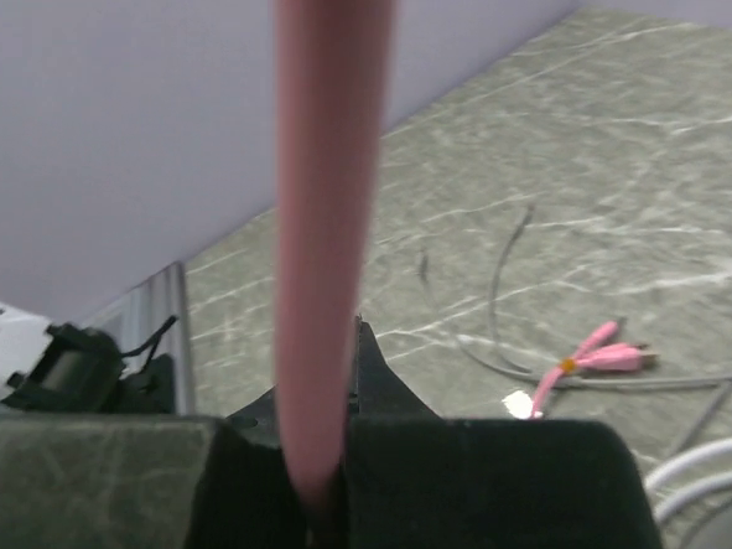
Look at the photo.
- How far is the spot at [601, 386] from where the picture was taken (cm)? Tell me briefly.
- The spot at [601, 386] sits 33.6 cm from the camera.
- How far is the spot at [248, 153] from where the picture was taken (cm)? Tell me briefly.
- The spot at [248, 153] sits 67.9 cm from the camera.
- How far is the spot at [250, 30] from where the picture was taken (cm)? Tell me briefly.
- The spot at [250, 30] sits 59.9 cm from the camera.
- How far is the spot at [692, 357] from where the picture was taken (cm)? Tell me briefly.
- The spot at [692, 357] sits 32.1 cm from the camera.
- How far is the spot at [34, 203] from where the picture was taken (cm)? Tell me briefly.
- The spot at [34, 203] sits 62.2 cm from the camera.
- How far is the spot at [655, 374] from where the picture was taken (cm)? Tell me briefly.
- The spot at [655, 374] sits 32.5 cm from the camera.
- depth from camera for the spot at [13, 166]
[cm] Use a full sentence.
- The image puts the spot at [13, 166] at a depth of 59.2 cm.
